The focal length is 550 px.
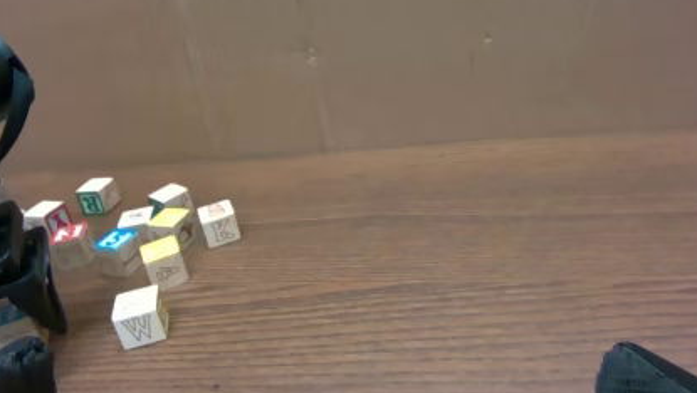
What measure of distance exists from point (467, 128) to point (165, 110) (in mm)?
371

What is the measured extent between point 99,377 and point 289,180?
0.957ft

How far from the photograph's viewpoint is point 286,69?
62.2cm

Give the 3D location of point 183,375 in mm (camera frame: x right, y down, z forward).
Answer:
(-109, 118, 363)

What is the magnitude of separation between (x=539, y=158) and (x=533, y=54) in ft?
0.360

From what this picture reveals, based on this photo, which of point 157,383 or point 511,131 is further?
point 511,131

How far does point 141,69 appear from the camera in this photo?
655mm

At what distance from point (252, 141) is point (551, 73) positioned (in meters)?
0.355

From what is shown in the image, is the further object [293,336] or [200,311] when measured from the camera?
[200,311]

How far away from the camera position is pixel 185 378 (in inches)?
14.22

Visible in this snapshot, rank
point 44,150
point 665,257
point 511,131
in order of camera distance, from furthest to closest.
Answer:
point 44,150, point 511,131, point 665,257

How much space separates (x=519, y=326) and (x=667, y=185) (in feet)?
0.749

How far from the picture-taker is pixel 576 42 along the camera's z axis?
21.69 inches

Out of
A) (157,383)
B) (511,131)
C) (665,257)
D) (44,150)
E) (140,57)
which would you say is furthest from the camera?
(44,150)

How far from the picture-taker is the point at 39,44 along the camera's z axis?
2.187 feet

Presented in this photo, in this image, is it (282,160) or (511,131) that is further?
(282,160)

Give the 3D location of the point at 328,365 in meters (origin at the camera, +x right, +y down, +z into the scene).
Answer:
(-0.013, 0.107, 0.353)

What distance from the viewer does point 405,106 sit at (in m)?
0.616

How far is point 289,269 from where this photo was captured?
0.453m

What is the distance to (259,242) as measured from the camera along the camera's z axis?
0.497m

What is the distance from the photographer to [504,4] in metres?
0.546

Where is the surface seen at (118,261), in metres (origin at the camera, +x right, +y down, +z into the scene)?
(-0.199, 0.056, 0.470)

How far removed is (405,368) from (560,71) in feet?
1.239
